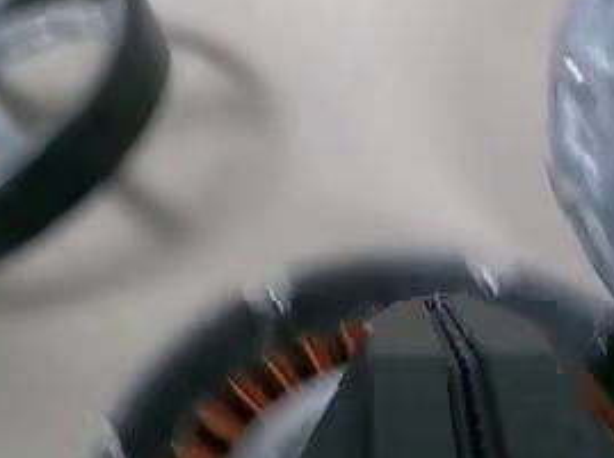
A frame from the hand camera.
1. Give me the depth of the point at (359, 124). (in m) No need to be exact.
about 0.20m
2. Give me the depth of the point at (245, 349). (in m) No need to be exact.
about 0.14m
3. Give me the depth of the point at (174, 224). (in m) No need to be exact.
about 0.18m
